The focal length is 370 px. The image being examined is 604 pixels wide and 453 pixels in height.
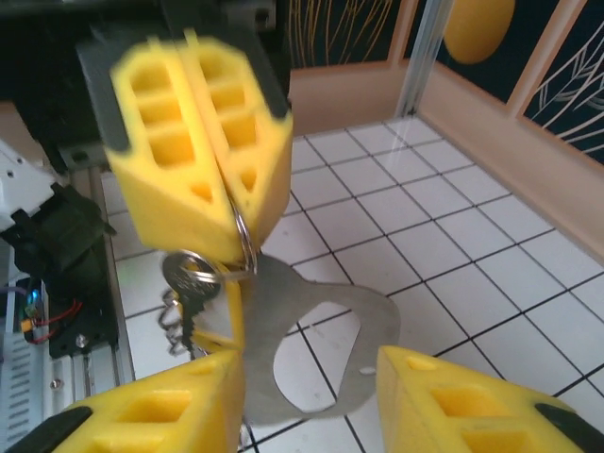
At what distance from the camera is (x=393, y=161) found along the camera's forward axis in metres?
0.75

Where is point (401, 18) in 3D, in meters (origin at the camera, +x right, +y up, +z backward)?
(0.213, 0.452, -0.787)

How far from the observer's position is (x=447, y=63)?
32.62 inches

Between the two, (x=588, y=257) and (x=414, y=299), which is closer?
(x=414, y=299)

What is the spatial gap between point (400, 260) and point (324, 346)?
0.19 metres

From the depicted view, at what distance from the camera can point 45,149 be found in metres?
0.14

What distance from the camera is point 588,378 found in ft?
1.51

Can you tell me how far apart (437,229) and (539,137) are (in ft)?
0.92

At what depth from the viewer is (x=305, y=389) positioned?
0.42 metres

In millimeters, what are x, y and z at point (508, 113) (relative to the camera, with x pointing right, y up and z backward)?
(407, 230, -729)

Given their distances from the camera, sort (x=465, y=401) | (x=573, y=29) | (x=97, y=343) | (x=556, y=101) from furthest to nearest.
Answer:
(x=556, y=101) → (x=573, y=29) → (x=97, y=343) → (x=465, y=401)

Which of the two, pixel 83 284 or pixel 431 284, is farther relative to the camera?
pixel 431 284

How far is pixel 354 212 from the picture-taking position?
64.0 centimetres

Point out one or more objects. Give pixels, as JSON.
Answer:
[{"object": "keyring", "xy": [243, 236]}]

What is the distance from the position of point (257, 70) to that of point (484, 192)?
2.295 feet

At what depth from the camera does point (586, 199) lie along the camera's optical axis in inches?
25.10

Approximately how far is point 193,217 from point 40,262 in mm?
378

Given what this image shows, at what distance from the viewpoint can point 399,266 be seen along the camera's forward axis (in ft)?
1.85
